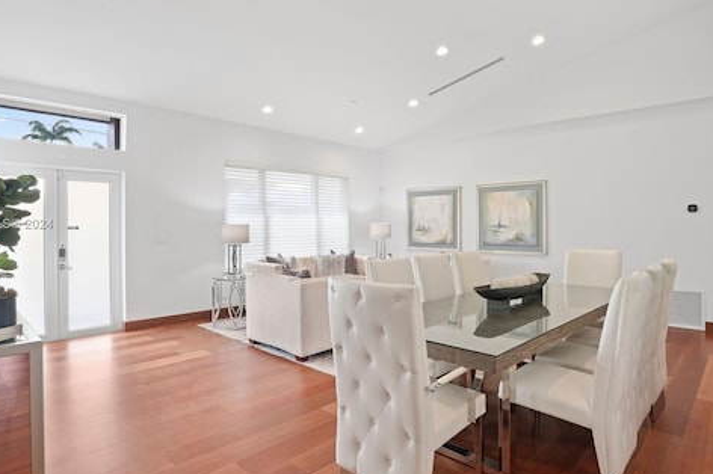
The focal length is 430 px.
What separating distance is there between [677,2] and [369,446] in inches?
224

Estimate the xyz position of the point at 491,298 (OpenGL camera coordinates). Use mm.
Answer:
(883, -397, -2841)

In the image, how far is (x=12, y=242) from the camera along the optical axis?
1.86 meters

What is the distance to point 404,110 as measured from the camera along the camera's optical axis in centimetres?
670

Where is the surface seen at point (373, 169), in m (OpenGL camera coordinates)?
(0.34, 1.36, -8.53)

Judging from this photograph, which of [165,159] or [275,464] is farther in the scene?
[165,159]

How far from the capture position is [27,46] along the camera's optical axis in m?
3.77

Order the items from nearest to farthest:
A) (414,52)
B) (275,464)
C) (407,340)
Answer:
(407,340) → (275,464) → (414,52)

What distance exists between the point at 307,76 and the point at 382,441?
14.5ft

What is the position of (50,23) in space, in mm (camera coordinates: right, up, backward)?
(-2620, 1832, -3504)

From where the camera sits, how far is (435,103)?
21.5 feet

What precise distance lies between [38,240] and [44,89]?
1668mm

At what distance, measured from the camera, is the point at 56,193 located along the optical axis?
4731 mm

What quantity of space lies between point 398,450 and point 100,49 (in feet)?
14.3

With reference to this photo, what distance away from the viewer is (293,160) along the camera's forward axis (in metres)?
7.08

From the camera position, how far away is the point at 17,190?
1.79 m

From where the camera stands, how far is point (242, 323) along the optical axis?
5.66 metres

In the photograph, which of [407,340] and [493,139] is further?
[493,139]

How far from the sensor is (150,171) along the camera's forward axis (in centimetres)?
538

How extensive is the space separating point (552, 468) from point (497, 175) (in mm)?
5202

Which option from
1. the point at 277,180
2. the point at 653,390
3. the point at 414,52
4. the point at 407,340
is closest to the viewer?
the point at 407,340

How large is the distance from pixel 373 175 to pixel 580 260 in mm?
5101

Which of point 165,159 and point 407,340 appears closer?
point 407,340
